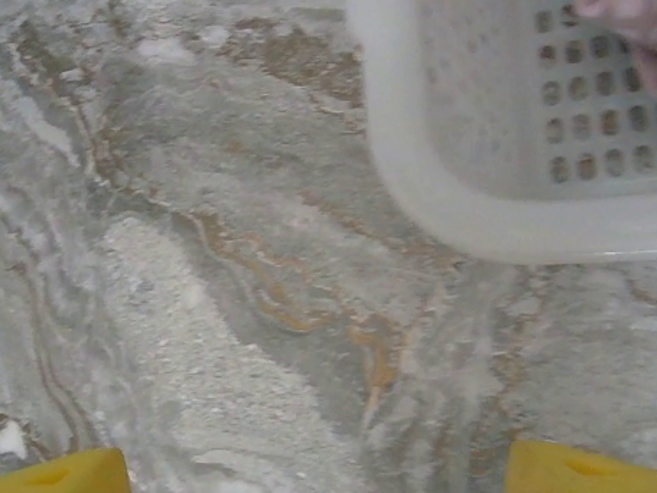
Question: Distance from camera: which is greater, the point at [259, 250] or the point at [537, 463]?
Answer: the point at [259, 250]

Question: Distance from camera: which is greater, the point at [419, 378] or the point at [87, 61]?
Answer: the point at [87, 61]

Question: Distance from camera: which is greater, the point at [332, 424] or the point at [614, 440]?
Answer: the point at [332, 424]

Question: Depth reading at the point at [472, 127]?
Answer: around 0.177 m

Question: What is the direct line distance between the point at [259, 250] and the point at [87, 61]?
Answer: around 0.163 m

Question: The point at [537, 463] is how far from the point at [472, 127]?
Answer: around 0.119 m

